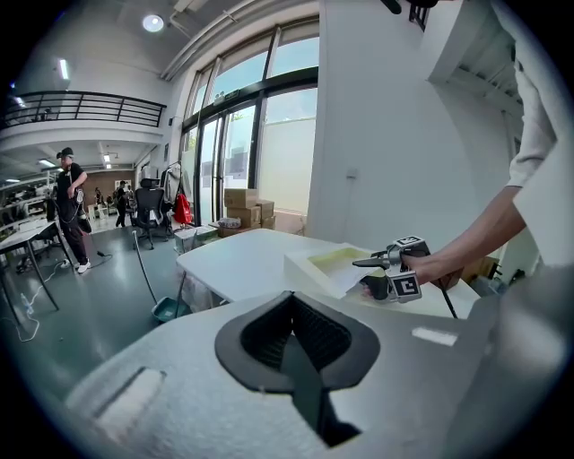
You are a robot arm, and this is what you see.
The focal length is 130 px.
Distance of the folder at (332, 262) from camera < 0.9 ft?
no
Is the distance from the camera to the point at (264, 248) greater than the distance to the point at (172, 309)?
no
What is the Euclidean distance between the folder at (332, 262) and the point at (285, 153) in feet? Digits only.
5
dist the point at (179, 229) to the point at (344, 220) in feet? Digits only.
10
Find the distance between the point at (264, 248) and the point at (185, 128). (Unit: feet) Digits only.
13
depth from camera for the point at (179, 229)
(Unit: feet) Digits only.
8
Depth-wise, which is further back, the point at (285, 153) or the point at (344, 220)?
point at (285, 153)
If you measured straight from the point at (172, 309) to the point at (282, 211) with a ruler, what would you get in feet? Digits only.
5
